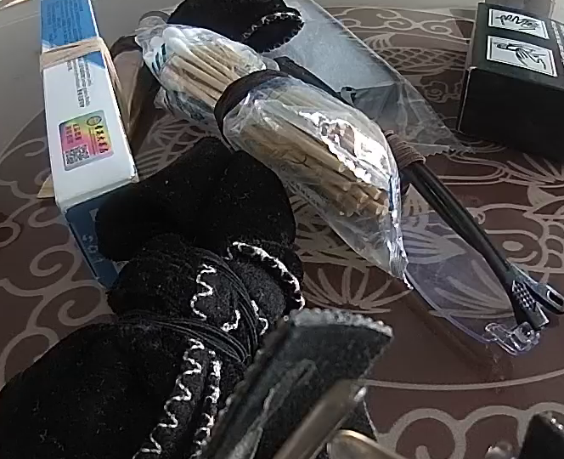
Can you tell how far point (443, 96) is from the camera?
It's about 8.8 in away.

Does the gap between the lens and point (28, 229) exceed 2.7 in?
Yes.

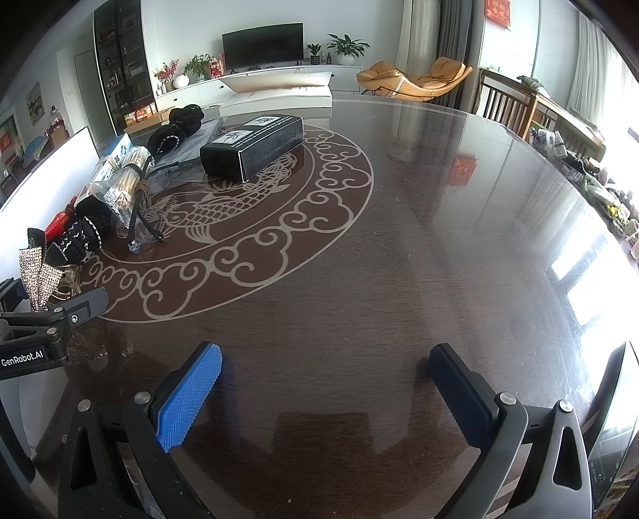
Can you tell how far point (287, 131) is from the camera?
It's about 8.8 in away.

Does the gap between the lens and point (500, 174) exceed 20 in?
No.

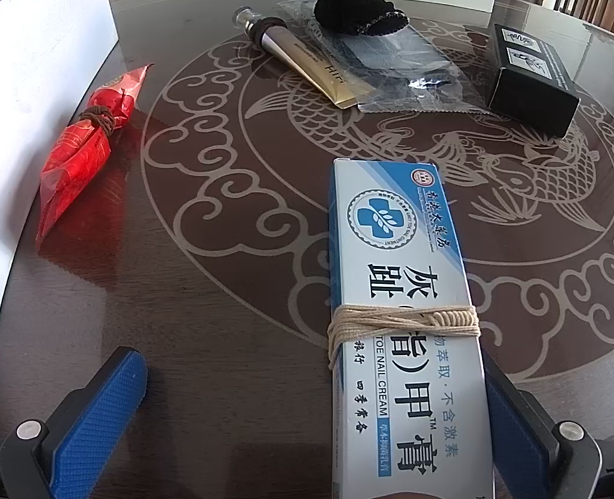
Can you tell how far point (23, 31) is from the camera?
It's about 4.9 in away.

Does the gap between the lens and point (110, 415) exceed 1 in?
Yes.

